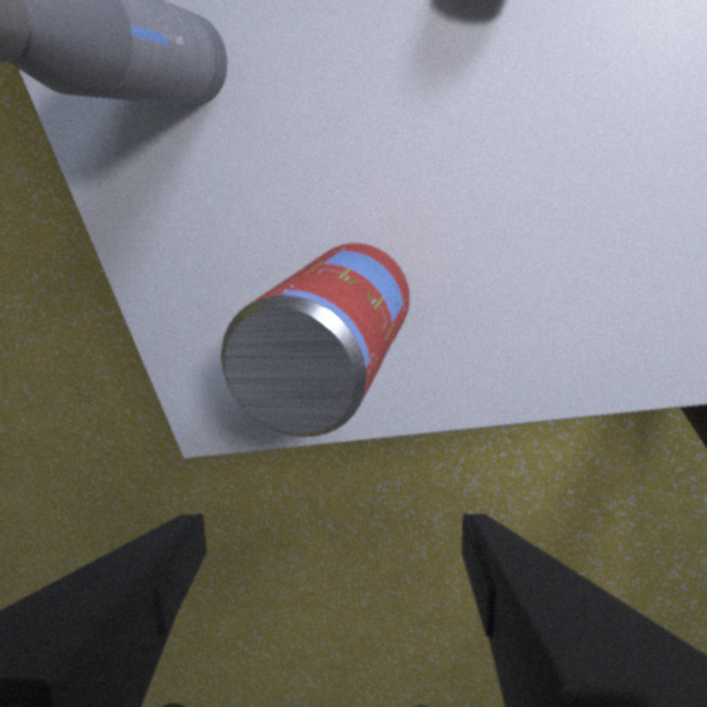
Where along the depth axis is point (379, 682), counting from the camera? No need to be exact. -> About 151 cm.
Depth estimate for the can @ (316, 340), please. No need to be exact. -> About 21 cm.
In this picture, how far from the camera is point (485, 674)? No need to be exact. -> About 139 cm.
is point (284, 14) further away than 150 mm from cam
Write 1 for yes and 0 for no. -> 1
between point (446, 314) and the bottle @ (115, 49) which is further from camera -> Point (446, 314).
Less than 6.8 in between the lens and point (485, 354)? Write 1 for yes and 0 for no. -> 0
